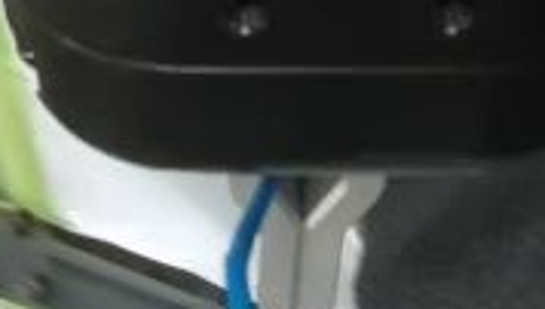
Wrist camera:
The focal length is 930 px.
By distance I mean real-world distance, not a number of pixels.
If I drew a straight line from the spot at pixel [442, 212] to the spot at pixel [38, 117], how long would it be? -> 32 centimetres
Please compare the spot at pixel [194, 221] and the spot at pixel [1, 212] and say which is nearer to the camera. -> the spot at pixel [1, 212]
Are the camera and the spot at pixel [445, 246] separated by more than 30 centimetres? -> yes
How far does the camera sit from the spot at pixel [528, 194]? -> 60 centimetres
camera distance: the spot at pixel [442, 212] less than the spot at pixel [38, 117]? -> no
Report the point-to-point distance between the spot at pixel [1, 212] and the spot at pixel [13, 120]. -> 6 centimetres
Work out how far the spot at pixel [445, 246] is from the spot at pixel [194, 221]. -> 21 centimetres
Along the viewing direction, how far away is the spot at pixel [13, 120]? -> 39 centimetres
